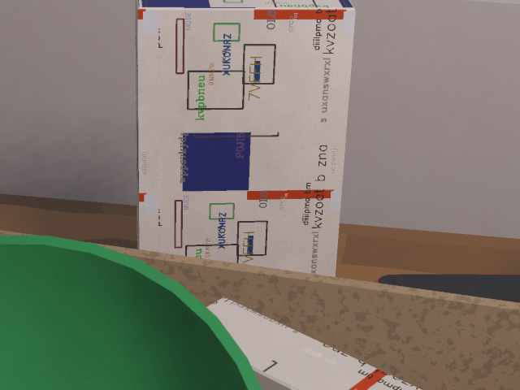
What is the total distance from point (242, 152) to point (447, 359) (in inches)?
4.54

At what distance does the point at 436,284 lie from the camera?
0.588 m

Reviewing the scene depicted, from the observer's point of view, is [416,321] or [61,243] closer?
[61,243]

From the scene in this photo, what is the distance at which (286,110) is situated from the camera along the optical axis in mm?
472

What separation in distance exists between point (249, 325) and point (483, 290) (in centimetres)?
20.5

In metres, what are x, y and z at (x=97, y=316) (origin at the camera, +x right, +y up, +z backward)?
(-0.044, -0.033, -0.320)

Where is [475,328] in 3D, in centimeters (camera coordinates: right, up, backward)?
(8.2, -5.1, -44.8)

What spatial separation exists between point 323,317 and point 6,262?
6.69 inches

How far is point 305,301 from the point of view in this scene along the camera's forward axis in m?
0.459

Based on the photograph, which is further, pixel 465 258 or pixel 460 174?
pixel 460 174

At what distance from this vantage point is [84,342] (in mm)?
325

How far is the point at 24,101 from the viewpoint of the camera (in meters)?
0.776

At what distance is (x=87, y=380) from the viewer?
32.6cm

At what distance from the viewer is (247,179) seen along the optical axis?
484 millimetres

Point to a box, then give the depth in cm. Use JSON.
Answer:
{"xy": [243, 129], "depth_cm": 47.3}

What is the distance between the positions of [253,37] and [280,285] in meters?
0.097

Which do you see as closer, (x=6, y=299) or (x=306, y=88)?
(x=6, y=299)

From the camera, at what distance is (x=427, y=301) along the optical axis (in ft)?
1.467
